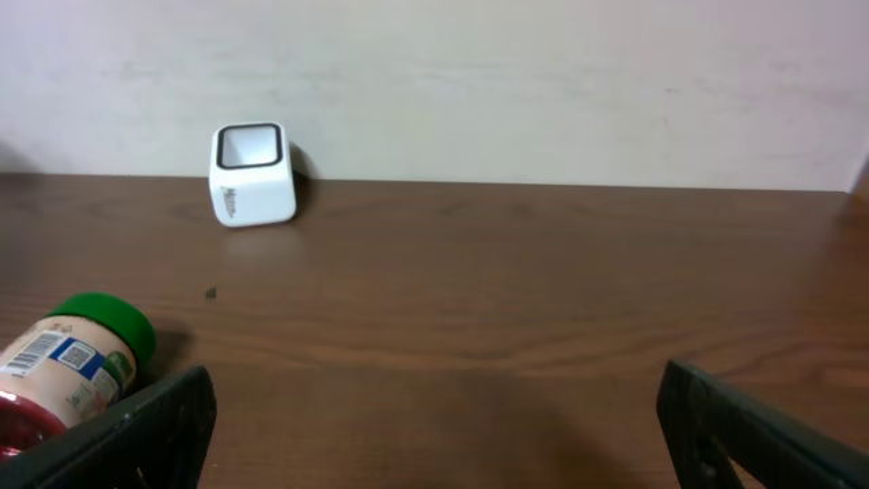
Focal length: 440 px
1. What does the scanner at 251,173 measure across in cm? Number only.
8.6
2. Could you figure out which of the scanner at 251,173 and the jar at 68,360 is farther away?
scanner
